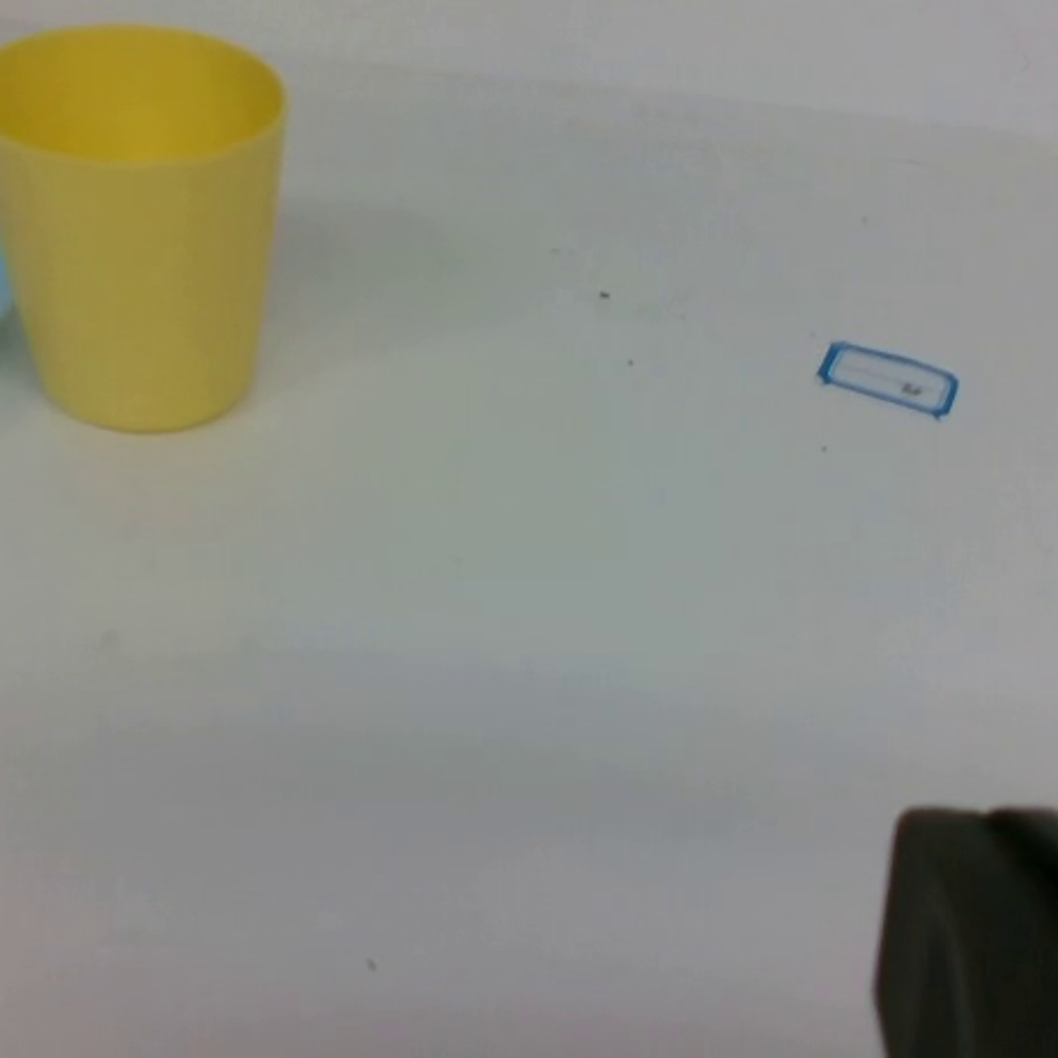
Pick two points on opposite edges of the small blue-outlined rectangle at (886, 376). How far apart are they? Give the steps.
Actual size ≈ 3.9 cm
Opposite edges: (824, 358), (954, 397)
Apparent size = √((954 - 824)² + (397 - 358)²) = 136 px
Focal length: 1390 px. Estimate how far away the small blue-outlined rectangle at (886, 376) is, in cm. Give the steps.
Distance from the camera = focal length · actual size / apparent size = 1390 · 3.9 / 136 = 39.9 cm
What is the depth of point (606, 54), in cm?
54.7
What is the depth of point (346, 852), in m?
0.284
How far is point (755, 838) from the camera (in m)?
0.295
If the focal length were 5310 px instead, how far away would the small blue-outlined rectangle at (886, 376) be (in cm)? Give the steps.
Distance from the camera = focal length · actual size / apparent size = 5310 · 3.9 / 136 = 152.3 cm
